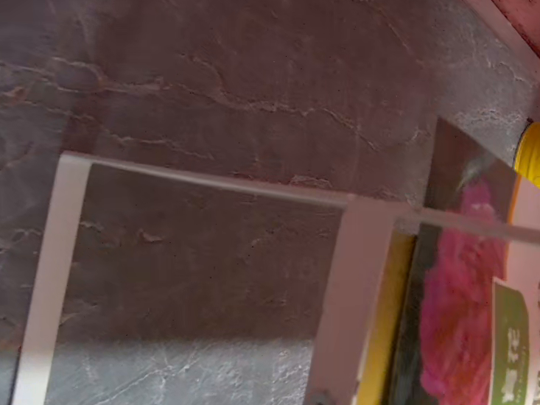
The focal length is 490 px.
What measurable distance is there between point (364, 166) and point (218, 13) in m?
0.136

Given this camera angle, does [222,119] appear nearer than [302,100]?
Yes

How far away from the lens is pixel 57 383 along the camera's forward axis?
0.717 feet

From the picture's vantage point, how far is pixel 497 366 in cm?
11.8

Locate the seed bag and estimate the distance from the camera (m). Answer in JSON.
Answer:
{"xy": [467, 377], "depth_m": 0.106}

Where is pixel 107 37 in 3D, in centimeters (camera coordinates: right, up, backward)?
(-6.3, 6.1, -21.8)

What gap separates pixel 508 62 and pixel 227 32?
1.051ft

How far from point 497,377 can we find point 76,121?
17.9 centimetres

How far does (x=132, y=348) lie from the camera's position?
0.785 feet

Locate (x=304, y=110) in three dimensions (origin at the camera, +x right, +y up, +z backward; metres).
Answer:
(0.022, 0.049, -0.292)

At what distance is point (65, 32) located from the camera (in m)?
0.208

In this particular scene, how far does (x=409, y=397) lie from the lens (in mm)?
95

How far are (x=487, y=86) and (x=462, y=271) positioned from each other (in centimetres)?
37.9

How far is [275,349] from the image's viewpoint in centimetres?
30.1

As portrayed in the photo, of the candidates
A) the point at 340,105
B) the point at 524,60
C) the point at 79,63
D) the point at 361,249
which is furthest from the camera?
the point at 524,60

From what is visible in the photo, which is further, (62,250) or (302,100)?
(302,100)

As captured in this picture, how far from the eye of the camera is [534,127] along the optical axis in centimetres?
49.7

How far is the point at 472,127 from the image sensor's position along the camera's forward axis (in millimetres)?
425
